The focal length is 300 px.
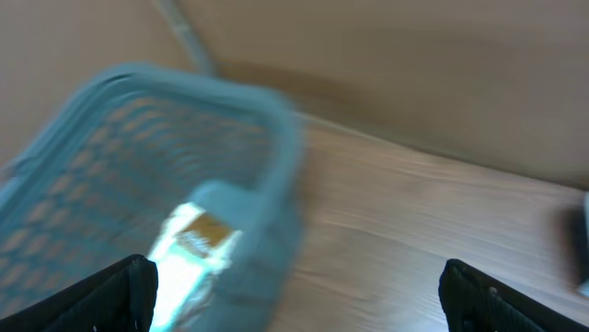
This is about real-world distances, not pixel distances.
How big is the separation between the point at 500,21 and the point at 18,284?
0.594m

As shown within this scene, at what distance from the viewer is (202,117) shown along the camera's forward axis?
0.345 m

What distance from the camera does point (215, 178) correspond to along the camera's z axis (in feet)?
1.769

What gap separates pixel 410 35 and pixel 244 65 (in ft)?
1.039

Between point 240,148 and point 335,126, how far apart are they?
0.876ft

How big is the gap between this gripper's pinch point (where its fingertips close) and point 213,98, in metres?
0.235

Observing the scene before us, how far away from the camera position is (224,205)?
0.520m

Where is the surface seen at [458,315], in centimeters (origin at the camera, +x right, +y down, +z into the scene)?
(4.7, 4.3, 8.6)

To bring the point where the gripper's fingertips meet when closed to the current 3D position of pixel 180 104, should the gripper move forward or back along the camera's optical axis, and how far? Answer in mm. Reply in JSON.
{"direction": "forward", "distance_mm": 247}

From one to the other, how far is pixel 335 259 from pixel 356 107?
0.257 meters

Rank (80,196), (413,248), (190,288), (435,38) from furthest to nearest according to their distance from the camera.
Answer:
(413,248) → (190,288) → (80,196) → (435,38)

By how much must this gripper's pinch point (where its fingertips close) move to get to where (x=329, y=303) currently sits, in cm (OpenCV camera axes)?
(5.1, 17.1, 35.0)

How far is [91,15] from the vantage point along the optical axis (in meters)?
0.456

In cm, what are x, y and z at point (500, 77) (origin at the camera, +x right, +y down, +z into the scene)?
(23.9, -10.5, 34.6)

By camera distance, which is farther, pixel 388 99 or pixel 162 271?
pixel 388 99

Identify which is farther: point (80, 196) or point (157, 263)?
point (157, 263)

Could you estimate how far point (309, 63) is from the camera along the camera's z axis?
474 mm

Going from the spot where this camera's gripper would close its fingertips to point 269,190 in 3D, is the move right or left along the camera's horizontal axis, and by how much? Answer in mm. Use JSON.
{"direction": "left", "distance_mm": 20}

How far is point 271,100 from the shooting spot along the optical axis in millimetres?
265

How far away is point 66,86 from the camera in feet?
1.491

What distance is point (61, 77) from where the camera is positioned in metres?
0.444

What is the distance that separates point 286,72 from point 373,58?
0.169 m

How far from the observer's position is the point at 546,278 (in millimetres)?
400

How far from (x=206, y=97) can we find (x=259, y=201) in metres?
0.126

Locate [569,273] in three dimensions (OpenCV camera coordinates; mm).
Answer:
(367, 143, 397)

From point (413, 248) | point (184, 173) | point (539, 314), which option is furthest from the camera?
point (184, 173)
